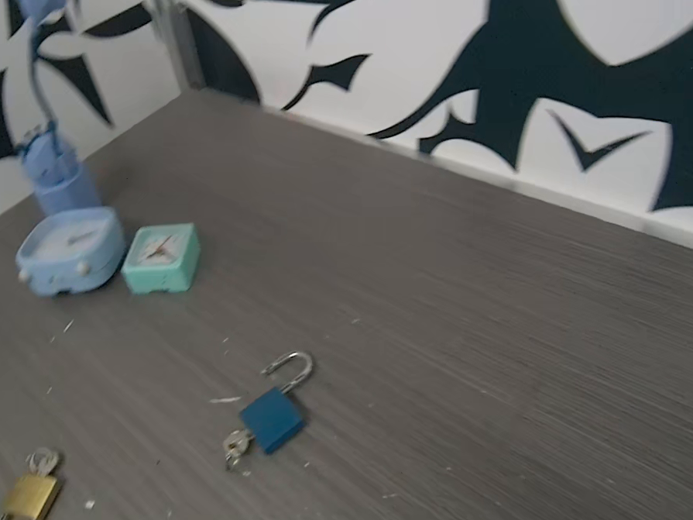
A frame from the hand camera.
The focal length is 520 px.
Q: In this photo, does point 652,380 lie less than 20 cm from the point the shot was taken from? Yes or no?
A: No.
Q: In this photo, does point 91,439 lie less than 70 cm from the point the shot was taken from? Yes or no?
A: Yes.
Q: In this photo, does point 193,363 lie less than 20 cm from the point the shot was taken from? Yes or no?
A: No.
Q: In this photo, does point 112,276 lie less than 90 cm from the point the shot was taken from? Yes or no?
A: Yes.
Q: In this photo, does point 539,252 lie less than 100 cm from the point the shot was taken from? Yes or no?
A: Yes.
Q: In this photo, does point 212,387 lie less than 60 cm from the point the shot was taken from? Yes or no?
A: Yes.
